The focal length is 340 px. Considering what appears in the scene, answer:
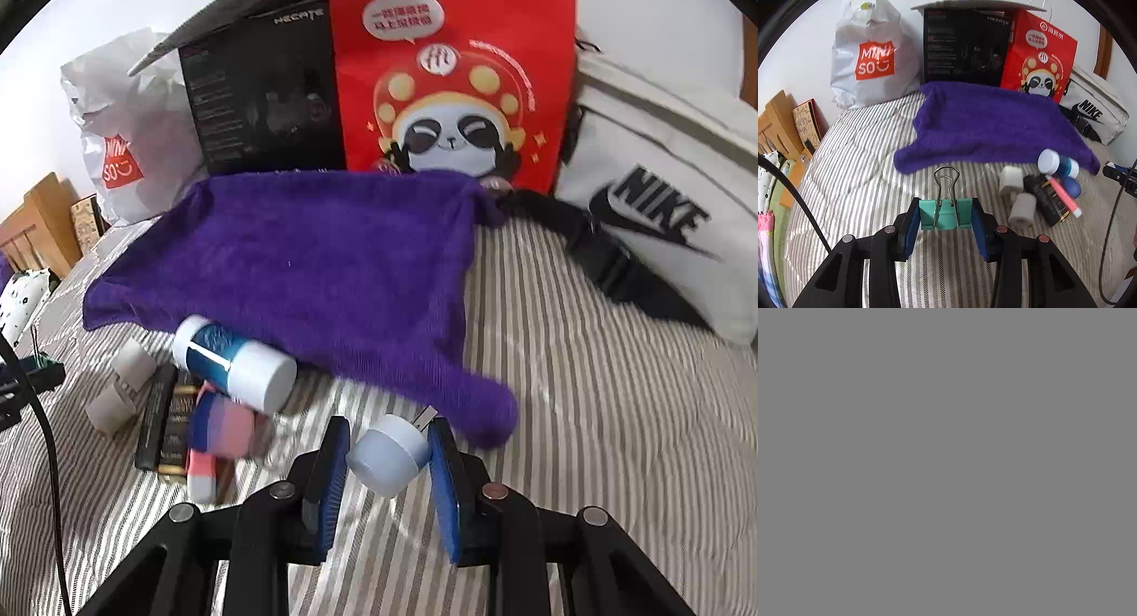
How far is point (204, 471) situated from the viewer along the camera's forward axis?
0.15 m

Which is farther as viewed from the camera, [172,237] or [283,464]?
[172,237]

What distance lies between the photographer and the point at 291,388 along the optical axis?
0.19 m

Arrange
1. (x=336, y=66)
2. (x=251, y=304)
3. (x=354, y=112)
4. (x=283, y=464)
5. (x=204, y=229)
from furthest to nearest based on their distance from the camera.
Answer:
1. (x=204, y=229)
2. (x=354, y=112)
3. (x=336, y=66)
4. (x=251, y=304)
5. (x=283, y=464)

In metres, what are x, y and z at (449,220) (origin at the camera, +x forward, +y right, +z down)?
(0.287, 0.062, -0.078)

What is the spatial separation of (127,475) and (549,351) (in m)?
0.30

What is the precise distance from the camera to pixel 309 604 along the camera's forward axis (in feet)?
0.35

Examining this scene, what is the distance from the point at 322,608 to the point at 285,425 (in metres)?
0.10

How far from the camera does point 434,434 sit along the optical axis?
107mm

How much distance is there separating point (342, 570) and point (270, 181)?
371 mm

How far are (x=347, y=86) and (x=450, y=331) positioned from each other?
27.6 centimetres

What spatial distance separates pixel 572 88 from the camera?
23.5 cm

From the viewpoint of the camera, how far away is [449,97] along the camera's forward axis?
0.894ft

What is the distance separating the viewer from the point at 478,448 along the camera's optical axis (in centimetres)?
15.8

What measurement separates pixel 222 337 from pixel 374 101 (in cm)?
26.8

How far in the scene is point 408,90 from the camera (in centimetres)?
27.8

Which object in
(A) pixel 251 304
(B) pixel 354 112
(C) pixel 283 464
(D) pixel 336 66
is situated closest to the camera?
(C) pixel 283 464

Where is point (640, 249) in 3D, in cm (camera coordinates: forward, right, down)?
(23.6, 23.8, -6.1)

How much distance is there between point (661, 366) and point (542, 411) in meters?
0.12

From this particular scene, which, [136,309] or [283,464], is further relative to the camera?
[136,309]

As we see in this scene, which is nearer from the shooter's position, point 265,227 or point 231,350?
point 231,350

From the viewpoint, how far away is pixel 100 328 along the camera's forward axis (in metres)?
0.26

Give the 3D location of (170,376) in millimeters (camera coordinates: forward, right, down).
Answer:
(197, -146, 44)
